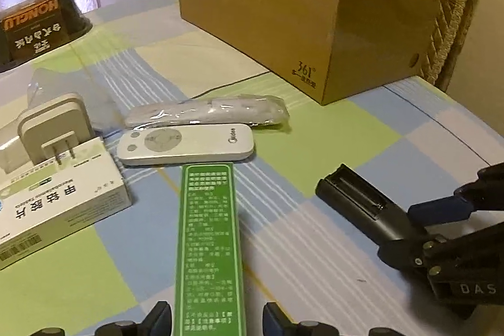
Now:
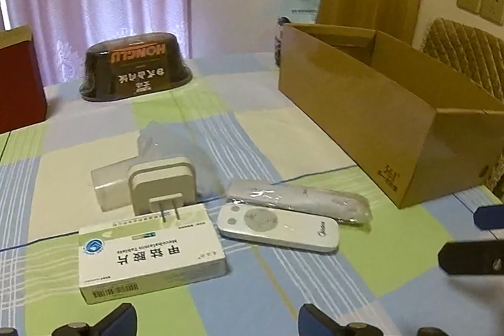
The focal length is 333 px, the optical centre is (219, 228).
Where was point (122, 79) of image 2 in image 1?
[19, 43]
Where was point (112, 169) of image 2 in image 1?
[8, 129]
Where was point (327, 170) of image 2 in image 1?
[236, 80]
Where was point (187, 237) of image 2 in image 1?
[83, 174]
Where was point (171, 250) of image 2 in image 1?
[67, 190]
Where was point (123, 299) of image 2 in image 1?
[30, 255]
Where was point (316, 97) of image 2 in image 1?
[217, 14]
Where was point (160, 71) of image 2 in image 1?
[56, 27]
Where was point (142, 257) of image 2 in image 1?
[39, 205]
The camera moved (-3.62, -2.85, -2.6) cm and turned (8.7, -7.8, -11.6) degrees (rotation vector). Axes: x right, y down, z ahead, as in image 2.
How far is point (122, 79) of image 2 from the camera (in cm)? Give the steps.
Same point in image 1: (19, 43)
Lens distortion: too large to triangulate
Depth by eye ≈ 50.2 cm
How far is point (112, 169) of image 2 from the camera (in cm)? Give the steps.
Same point in image 1: (8, 129)
Lens distortion: too large to triangulate
Depth by eye ≈ 32.9 cm
